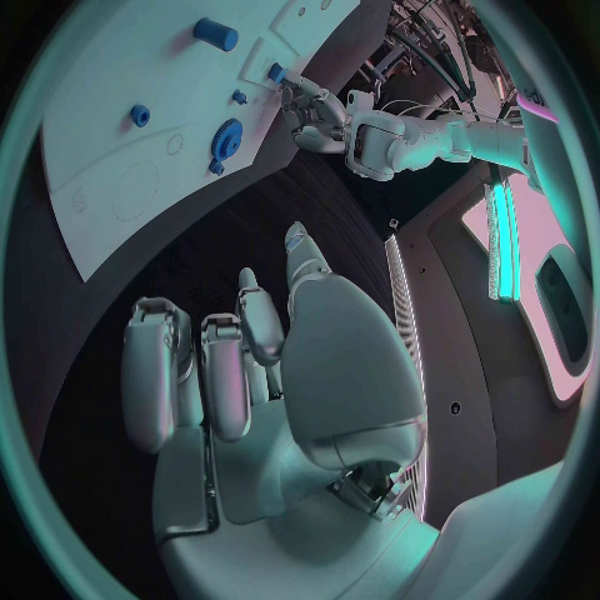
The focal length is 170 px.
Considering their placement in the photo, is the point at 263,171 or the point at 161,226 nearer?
the point at 161,226

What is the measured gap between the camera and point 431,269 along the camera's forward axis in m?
2.00

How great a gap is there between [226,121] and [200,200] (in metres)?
0.17

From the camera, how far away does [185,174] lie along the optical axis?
0.621ft

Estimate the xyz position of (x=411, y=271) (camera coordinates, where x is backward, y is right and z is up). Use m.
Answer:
(-2.360, 1.918, 0.360)

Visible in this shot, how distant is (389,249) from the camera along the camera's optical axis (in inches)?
123.86

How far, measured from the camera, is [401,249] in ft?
9.18

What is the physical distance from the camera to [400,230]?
304.6 cm

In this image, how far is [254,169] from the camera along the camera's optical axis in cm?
45.6

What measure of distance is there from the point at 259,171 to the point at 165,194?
0.40 metres

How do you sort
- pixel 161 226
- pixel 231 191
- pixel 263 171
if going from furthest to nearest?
1. pixel 263 171
2. pixel 231 191
3. pixel 161 226

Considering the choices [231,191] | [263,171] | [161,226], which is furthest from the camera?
[263,171]

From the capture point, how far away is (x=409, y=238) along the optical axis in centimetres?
271.6

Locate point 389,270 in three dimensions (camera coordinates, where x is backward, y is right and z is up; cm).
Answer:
(-284.1, 176.2, 42.9)

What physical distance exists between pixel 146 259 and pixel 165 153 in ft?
0.55

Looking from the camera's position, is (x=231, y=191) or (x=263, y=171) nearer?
(x=231, y=191)

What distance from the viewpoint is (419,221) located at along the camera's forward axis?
262.0 centimetres

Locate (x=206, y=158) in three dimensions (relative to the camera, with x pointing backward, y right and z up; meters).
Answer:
(-0.208, -0.139, 0.178)

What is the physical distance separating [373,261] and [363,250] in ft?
0.99

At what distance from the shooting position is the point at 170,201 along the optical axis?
197 mm

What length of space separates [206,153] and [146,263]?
0.18 metres

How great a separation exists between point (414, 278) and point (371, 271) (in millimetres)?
844
